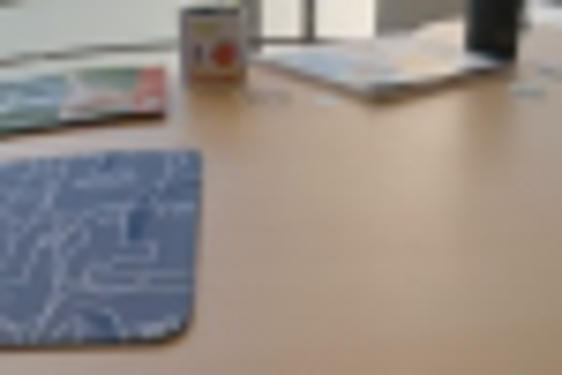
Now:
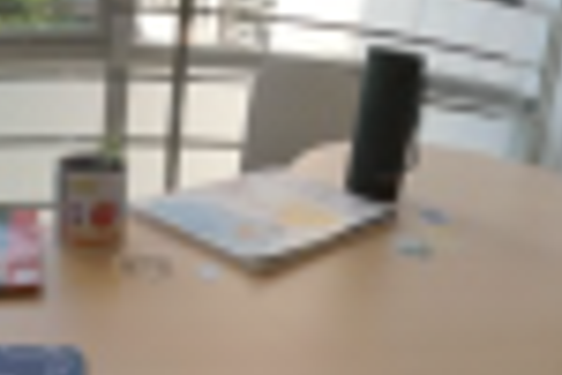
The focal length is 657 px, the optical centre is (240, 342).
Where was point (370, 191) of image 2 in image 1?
[489, 49]
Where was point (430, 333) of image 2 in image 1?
[540, 148]
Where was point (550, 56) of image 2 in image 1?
out of view
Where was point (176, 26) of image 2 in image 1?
out of view
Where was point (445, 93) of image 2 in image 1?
out of view
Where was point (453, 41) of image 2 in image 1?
out of view
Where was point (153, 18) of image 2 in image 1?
out of view
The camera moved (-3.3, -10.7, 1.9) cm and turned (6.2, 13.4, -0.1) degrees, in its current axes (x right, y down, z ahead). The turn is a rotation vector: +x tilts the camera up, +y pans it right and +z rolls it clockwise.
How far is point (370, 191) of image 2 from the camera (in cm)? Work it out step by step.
Same point in image 1: (489, 49)
Lens distortion: too large to triangulate
Estimated depth ≈ 88.0 cm
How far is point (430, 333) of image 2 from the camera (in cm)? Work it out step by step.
Same point in image 1: (540, 148)
Lens distortion: too large to triangulate
Estimated depth ≈ 58.8 cm
